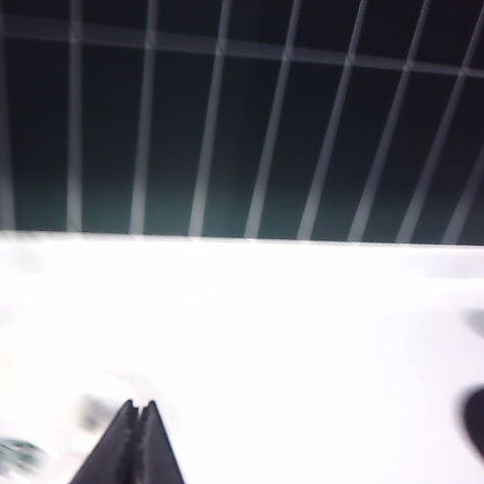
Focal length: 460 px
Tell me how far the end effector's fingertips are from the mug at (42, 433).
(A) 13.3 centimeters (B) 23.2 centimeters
(B) 23.2 centimeters
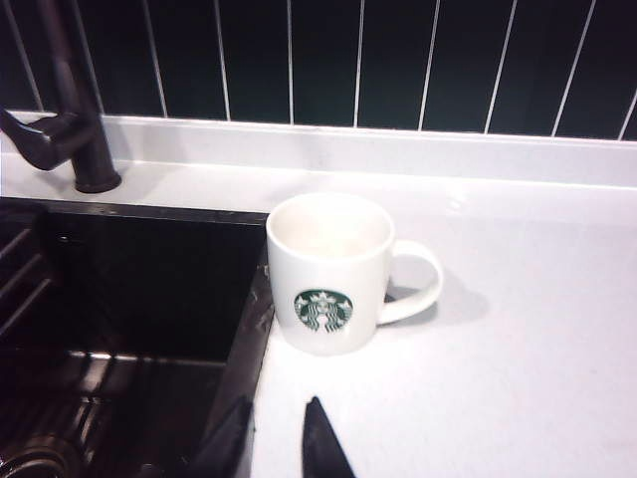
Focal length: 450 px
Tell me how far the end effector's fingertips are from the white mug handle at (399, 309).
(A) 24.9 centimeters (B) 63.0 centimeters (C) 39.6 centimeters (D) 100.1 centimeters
(A) 24.9 centimeters
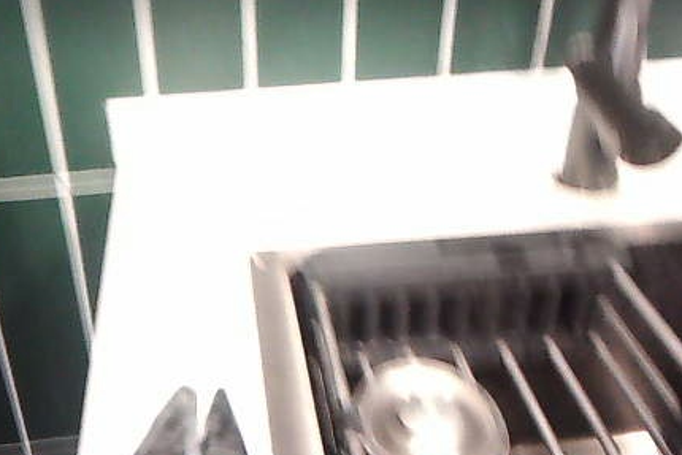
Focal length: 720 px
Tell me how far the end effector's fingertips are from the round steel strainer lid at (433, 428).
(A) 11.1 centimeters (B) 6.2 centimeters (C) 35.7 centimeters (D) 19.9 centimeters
(C) 35.7 centimeters
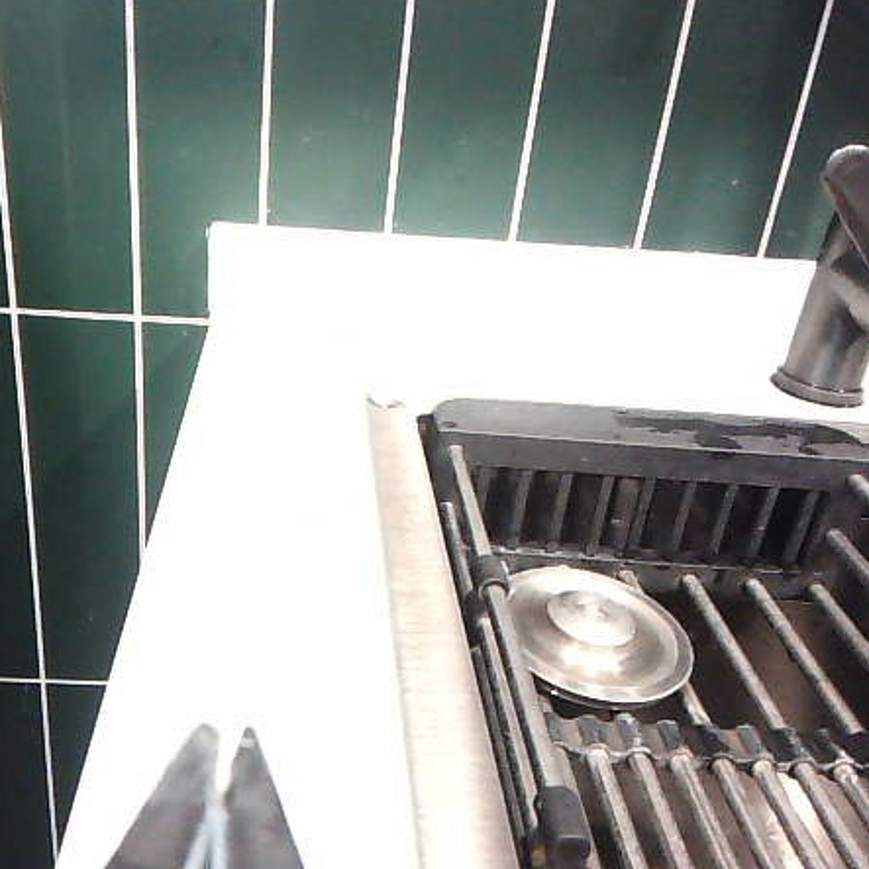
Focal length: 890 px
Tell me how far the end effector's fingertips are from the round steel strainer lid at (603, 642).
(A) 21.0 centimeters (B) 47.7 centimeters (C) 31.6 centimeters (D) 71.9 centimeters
(C) 31.6 centimeters
